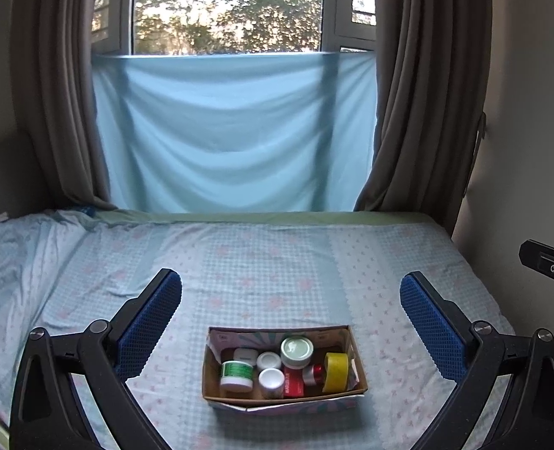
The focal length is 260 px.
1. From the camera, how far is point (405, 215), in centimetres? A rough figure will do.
101 cm
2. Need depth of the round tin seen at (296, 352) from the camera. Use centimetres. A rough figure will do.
51 cm
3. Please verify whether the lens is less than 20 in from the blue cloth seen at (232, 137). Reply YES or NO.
NO
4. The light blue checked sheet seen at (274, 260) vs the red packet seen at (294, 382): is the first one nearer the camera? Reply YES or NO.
NO
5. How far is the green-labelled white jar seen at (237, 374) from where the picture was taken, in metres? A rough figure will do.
0.47 m
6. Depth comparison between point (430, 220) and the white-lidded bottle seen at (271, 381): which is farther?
point (430, 220)
